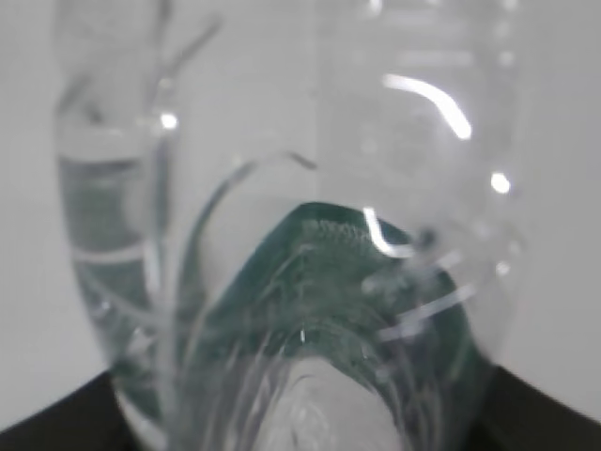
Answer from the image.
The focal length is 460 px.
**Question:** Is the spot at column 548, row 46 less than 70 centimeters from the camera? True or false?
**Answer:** True

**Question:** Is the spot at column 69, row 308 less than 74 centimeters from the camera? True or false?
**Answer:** True

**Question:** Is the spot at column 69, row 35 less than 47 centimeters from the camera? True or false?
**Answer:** True

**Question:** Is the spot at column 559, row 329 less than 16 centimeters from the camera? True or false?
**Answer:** False

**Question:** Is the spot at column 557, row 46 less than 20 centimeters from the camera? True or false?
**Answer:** False

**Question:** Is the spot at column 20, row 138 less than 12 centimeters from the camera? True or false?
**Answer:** False

